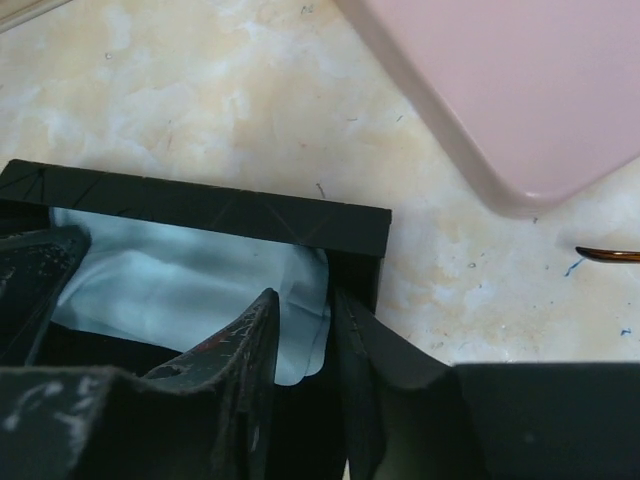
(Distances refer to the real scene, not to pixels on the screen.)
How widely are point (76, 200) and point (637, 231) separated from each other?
20.2cm

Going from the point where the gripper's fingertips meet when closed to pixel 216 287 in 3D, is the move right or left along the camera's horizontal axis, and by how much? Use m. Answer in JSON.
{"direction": "left", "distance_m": 0.038}

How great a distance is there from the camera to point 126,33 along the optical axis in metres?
0.19

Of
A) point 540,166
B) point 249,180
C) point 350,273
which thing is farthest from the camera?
point 249,180

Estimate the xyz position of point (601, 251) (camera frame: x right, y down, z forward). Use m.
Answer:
(0.098, 0.003, 0.134)

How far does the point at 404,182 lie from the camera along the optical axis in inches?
6.21

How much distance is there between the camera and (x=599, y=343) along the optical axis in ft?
0.46

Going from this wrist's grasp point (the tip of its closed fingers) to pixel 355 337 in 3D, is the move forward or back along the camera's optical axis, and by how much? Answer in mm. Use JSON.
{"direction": "back", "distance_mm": 53}

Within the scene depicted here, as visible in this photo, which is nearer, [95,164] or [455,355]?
[455,355]

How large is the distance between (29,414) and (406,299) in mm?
135

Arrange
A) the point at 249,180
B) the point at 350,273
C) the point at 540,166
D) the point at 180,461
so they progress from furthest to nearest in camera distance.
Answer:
1. the point at 249,180
2. the point at 350,273
3. the point at 540,166
4. the point at 180,461

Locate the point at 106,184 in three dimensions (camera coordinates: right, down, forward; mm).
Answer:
(-76, -21, 139)

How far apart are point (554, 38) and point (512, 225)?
6.4cm

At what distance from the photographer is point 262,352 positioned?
0.320 ft

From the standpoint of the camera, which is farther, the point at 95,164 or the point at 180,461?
the point at 95,164

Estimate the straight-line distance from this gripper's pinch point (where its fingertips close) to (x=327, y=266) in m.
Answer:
0.01

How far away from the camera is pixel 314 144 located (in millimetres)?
167

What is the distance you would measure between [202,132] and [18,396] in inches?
6.32

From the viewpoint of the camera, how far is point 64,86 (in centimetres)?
19.4

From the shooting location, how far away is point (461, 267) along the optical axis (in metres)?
0.15

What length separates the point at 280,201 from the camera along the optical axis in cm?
12.8

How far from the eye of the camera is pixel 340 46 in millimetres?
169

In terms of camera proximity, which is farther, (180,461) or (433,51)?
(433,51)

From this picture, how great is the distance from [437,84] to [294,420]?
132mm

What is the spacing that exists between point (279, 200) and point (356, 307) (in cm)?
4.2

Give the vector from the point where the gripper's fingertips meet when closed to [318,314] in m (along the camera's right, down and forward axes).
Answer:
(0.003, 0.007, 0.001)

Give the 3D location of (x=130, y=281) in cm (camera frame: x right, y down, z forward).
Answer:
(-7.9, 1.6, 16.2)
